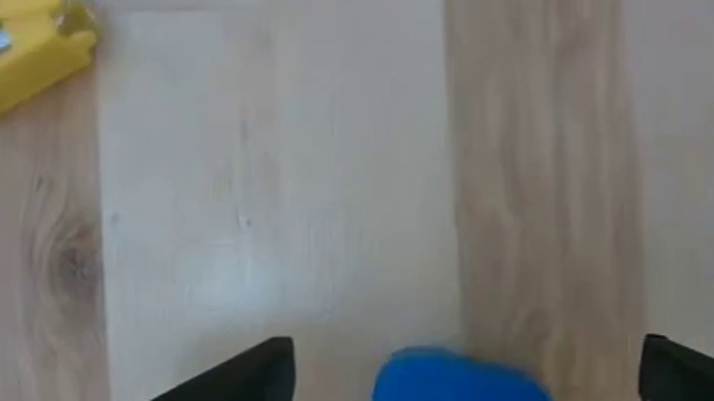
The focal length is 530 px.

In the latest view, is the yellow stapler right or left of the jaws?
left
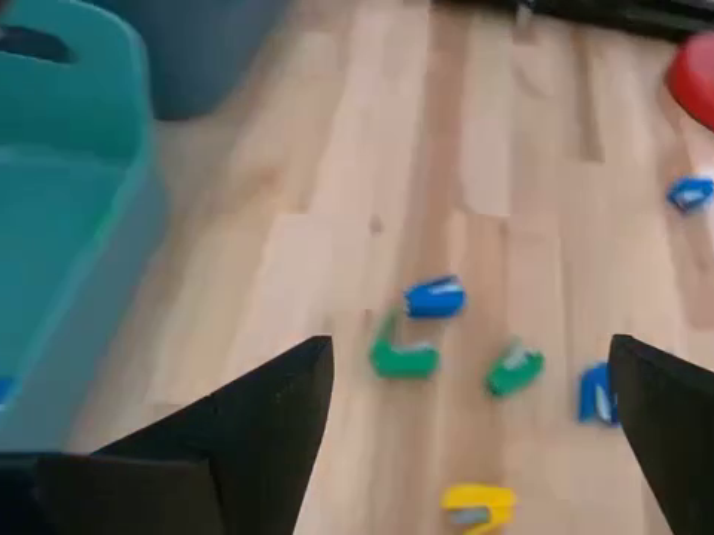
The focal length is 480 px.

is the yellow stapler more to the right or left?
right
